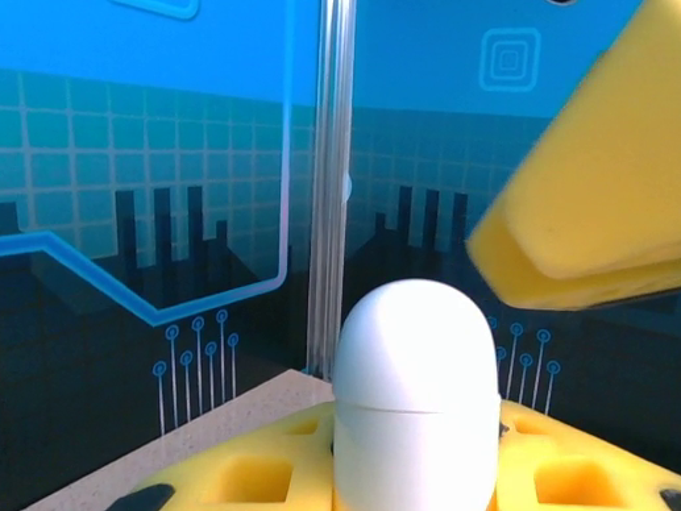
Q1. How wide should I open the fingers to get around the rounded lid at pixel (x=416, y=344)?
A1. 0.019 m

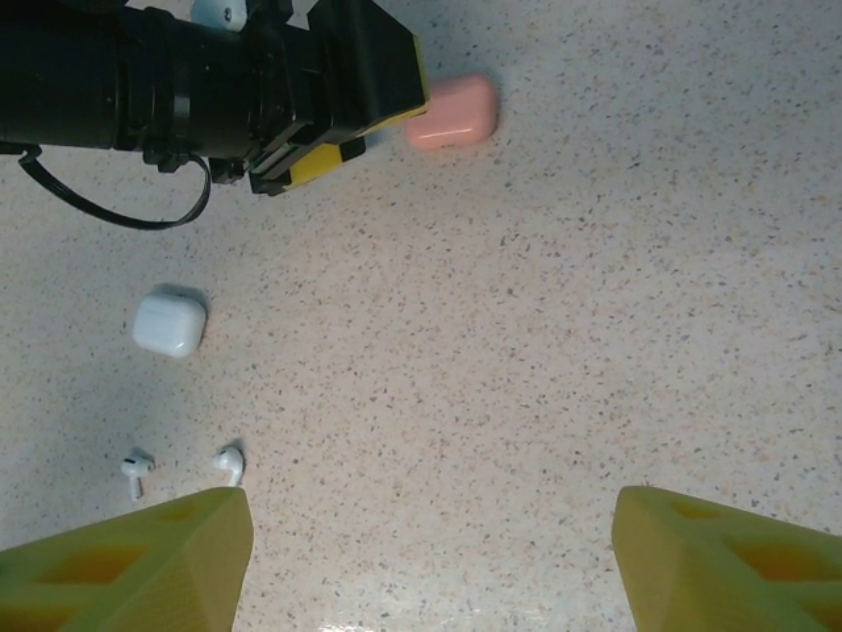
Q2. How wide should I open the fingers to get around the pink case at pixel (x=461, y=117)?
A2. 0.041 m

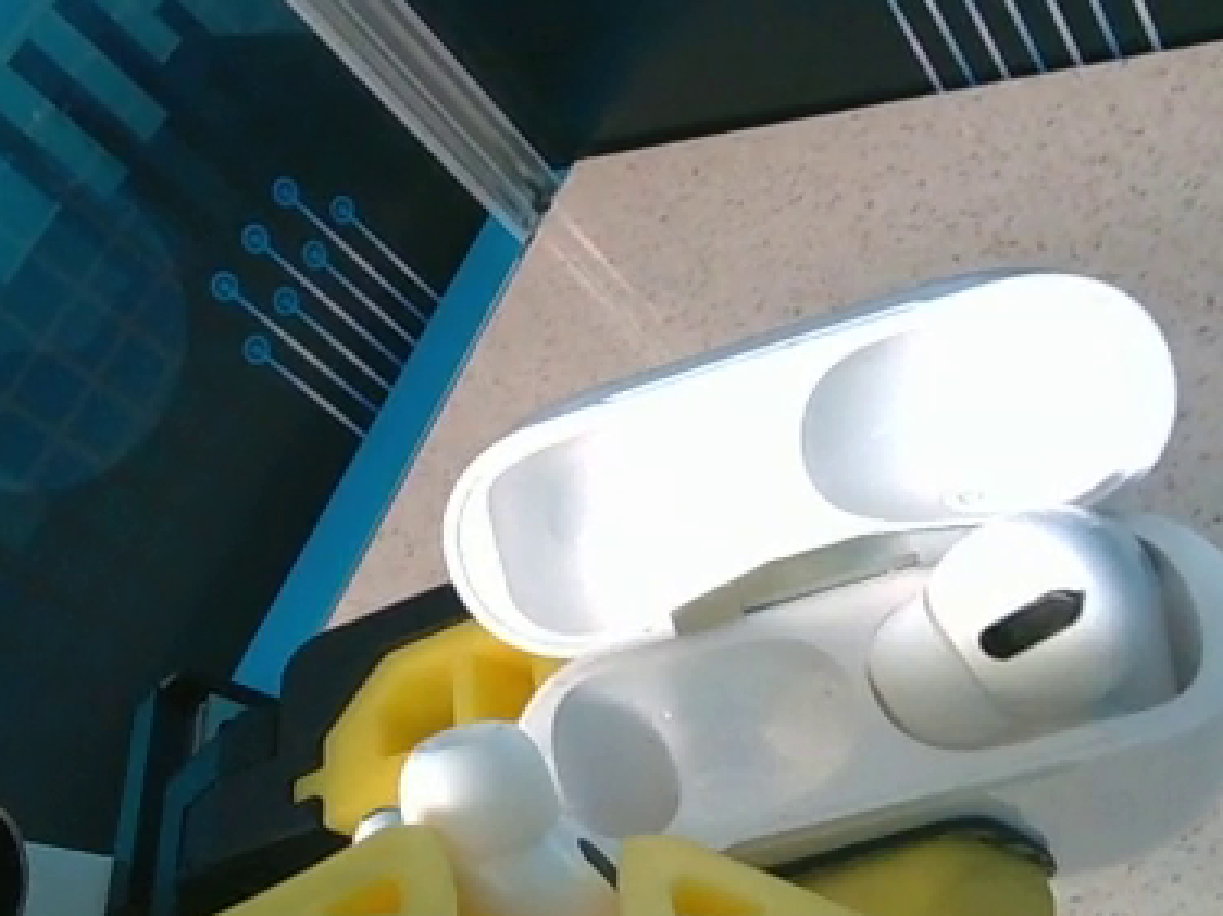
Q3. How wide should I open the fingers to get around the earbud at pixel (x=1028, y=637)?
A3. 0.016 m

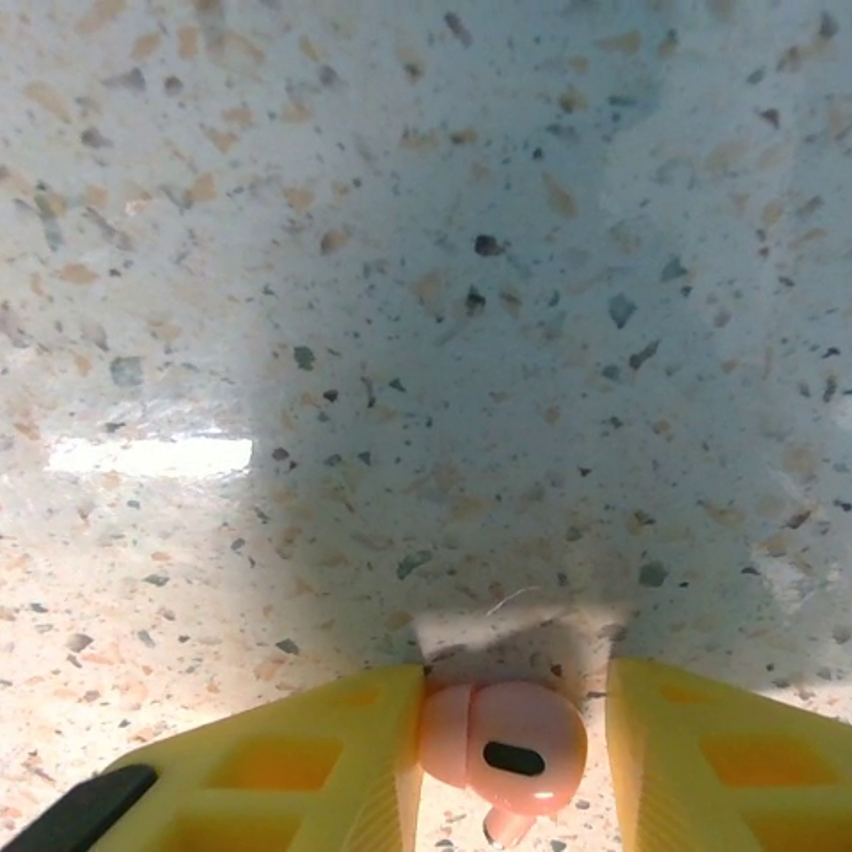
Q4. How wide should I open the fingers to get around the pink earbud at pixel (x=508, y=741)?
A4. 0.019 m

